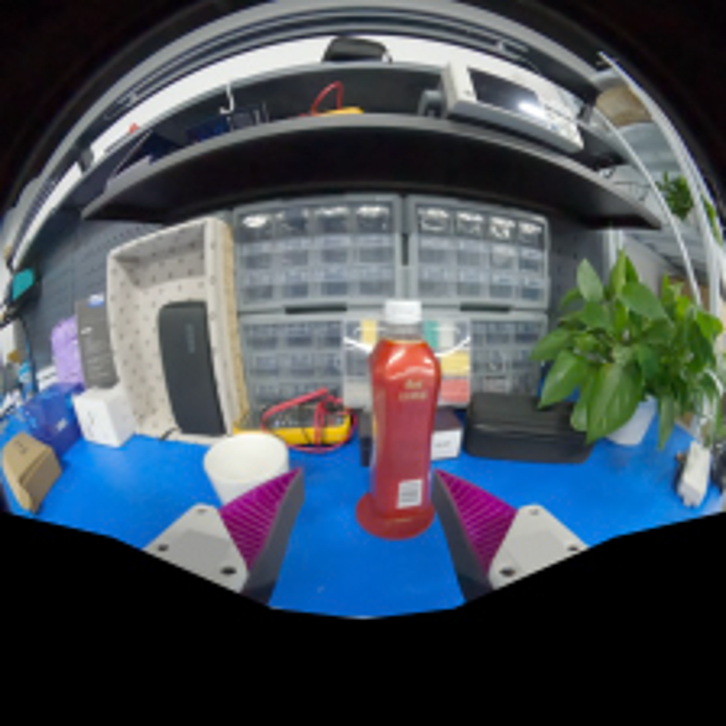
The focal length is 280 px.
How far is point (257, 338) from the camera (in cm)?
45.4
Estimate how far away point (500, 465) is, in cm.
35.1
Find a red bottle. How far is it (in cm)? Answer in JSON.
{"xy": [403, 371], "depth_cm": 21.1}
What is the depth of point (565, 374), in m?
0.309
